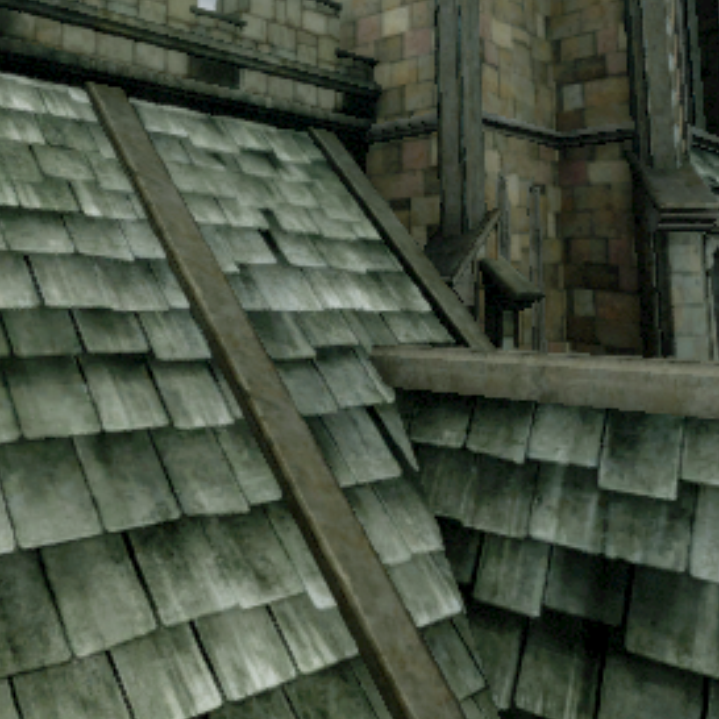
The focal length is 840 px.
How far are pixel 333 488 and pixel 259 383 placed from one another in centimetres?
120

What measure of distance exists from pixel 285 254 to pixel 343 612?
4499mm

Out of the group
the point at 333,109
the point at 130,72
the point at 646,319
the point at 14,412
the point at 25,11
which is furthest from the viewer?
the point at 646,319

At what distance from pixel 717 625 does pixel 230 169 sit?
721 centimetres

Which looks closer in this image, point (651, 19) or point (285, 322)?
point (285, 322)

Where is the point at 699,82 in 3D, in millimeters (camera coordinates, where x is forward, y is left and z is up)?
(16260, -6429, 5343)

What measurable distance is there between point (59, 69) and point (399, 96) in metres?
6.12

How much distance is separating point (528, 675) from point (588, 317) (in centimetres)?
827

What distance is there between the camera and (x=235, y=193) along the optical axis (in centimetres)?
1068

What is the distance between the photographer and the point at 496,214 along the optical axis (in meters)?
13.0

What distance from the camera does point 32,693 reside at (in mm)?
5562

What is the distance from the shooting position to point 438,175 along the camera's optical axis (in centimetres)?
1322

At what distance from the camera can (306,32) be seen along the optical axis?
505 inches

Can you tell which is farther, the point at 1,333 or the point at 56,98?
the point at 56,98

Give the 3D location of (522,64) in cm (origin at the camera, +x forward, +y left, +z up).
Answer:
(1423, -281, 509)

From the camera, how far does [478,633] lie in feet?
27.3

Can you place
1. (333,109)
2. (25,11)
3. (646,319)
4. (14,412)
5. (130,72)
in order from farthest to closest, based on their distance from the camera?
(646,319)
(333,109)
(130,72)
(25,11)
(14,412)

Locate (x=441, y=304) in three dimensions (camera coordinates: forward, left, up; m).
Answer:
(11.77, -1.06, 0.83)

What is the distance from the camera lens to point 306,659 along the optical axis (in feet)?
23.1

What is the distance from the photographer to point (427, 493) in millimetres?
9175

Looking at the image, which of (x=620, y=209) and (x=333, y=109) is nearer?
(x=333, y=109)

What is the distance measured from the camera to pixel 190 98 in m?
11.3

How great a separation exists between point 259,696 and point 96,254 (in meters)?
4.24
